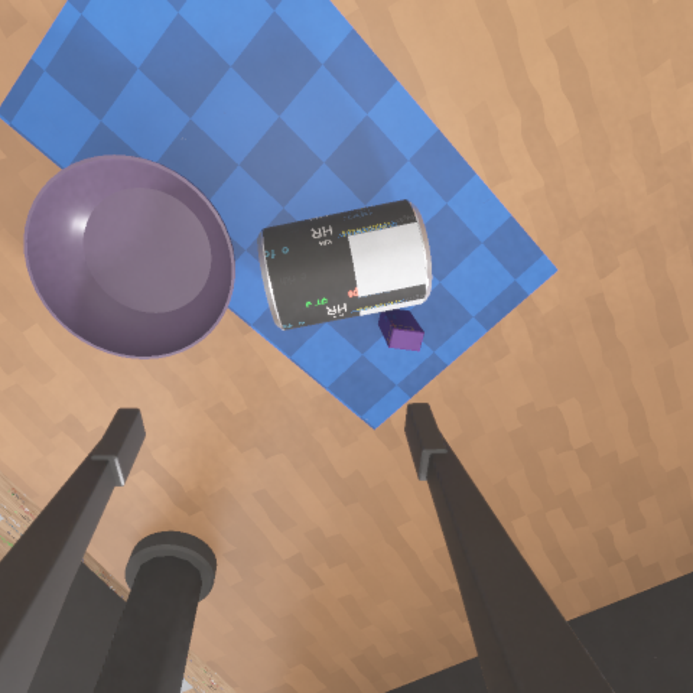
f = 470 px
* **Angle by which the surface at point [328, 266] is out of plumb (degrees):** 72°
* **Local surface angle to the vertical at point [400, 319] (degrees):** 0°
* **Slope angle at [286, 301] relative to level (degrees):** 10°
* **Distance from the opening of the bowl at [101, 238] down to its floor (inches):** 1.6 inches
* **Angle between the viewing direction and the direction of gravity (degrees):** 24°
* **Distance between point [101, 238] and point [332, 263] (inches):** 7.1 inches
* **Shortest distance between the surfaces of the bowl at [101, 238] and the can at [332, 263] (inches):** 0.7 inches
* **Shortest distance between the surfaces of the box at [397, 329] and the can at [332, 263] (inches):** 0.5 inches
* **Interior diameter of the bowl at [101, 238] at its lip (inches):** 5.4 inches
